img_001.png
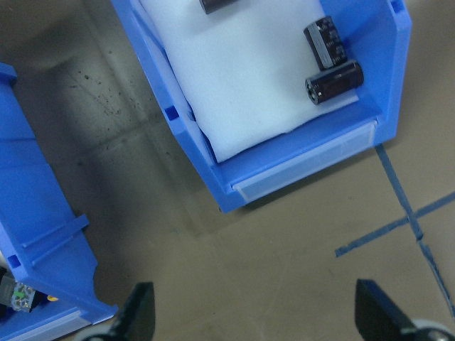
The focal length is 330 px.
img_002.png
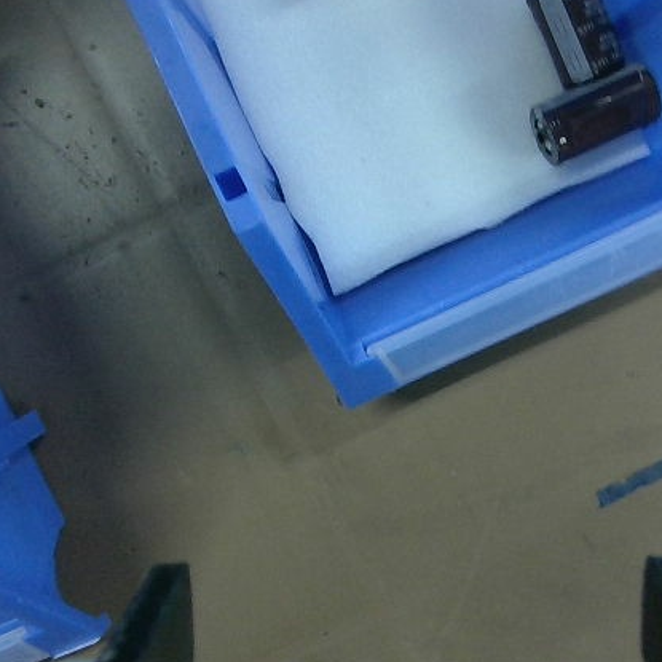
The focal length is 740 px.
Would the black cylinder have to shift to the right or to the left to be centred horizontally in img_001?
Left.
